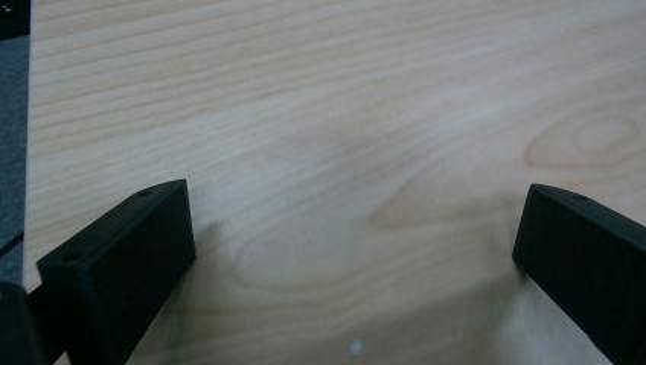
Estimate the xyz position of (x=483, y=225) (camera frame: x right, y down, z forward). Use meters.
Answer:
(0.049, 0.013, 0.100)

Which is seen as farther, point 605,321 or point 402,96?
point 402,96

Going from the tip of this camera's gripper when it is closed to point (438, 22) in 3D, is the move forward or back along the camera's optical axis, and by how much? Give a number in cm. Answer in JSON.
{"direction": "forward", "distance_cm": 1.9}

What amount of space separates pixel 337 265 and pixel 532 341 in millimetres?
56

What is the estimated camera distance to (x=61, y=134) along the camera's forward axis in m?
0.114

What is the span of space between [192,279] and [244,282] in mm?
15

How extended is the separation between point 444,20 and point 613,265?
109 mm

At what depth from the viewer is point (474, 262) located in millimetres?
96

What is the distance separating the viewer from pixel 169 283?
7.6 cm

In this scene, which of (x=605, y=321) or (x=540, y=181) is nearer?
(x=605, y=321)

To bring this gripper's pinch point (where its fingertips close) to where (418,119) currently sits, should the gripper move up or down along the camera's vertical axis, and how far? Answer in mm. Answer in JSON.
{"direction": "up", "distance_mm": 30}

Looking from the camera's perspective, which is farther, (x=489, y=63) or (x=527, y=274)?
(x=489, y=63)

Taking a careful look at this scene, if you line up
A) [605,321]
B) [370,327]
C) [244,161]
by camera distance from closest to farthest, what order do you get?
[605,321] → [370,327] → [244,161]

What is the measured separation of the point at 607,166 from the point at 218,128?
130 mm

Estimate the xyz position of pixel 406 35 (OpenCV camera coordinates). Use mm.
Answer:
(33, -58, 130)

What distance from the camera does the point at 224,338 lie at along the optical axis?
0.088 m

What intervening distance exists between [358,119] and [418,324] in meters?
0.067

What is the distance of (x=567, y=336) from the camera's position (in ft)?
0.288

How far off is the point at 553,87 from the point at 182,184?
13.0cm

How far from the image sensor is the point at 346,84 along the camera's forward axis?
0.398ft

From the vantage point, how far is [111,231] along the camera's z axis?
2.43 inches

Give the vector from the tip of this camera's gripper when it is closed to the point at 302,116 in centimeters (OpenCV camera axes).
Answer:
(-1.7, -3.1, 0.3)

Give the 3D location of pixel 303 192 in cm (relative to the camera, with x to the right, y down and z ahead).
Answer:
(-0.6, 0.3, 10.5)

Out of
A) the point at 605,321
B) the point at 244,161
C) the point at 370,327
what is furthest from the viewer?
the point at 244,161

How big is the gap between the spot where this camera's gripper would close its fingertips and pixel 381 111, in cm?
3.4

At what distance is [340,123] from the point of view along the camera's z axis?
11.5cm

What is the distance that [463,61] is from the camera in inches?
4.92
